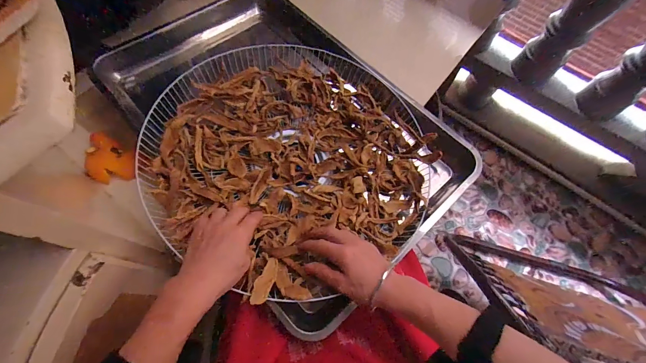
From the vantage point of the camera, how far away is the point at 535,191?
97.2cm

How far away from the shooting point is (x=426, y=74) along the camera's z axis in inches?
40.90

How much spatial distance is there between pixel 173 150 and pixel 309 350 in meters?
0.340

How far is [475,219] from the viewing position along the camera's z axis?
927 millimetres

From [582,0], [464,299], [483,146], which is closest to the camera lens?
[582,0]

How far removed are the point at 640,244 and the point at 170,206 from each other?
1.268 meters

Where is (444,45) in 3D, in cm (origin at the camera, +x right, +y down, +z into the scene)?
(38.9, -43.4, 94.9)

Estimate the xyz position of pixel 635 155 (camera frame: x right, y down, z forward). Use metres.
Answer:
(0.896, -0.073, 0.851)

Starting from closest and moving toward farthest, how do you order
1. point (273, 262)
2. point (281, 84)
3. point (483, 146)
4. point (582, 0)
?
point (273, 262)
point (281, 84)
point (582, 0)
point (483, 146)

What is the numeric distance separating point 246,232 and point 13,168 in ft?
0.684

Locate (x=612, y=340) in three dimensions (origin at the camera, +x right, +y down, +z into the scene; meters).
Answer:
(0.460, 0.253, 0.472)

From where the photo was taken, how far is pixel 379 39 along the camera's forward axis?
1.124 m

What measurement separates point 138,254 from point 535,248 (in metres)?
1.038

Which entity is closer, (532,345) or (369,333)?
(532,345)

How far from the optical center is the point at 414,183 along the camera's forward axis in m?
0.477

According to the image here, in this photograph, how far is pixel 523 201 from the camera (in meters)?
0.972

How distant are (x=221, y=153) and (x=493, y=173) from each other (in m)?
0.907

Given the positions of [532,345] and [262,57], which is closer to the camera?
[532,345]

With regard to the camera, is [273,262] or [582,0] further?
[582,0]

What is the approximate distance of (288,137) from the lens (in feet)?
1.673

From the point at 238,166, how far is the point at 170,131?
0.115 meters

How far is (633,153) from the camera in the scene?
0.849 m

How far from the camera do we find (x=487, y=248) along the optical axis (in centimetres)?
89.8
